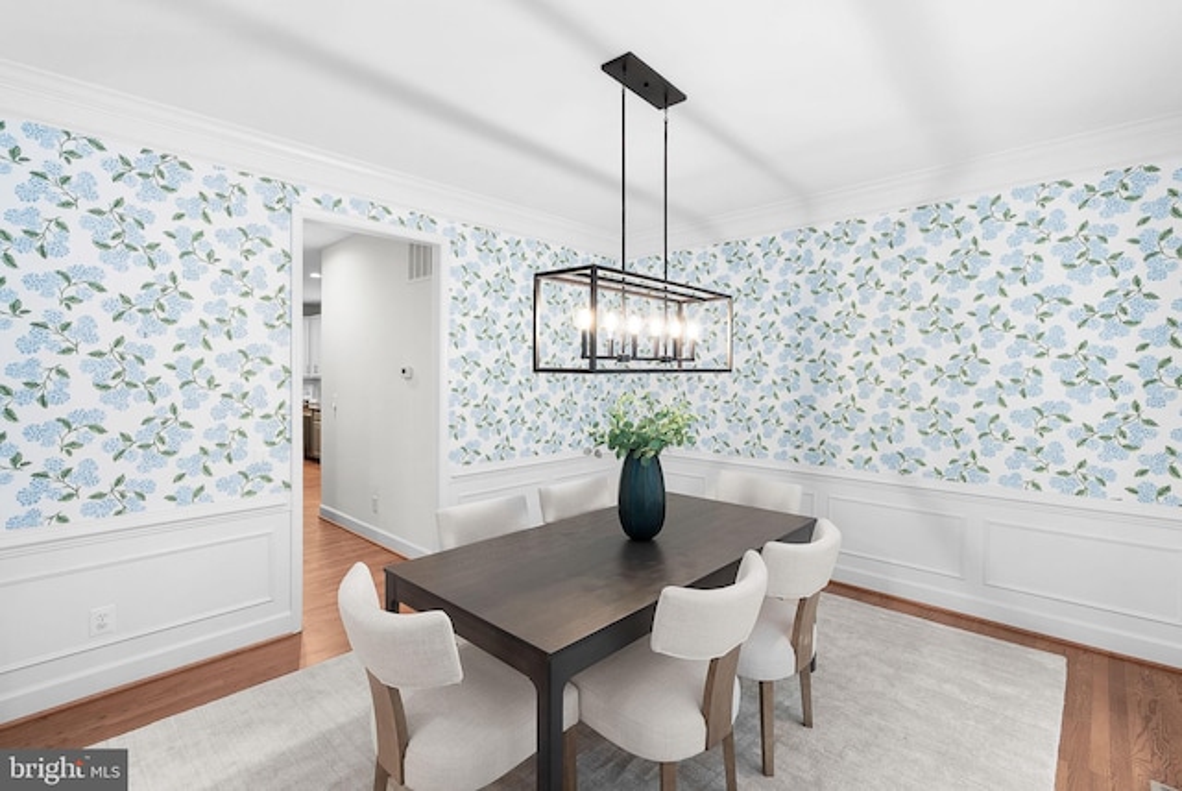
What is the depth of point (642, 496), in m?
2.328
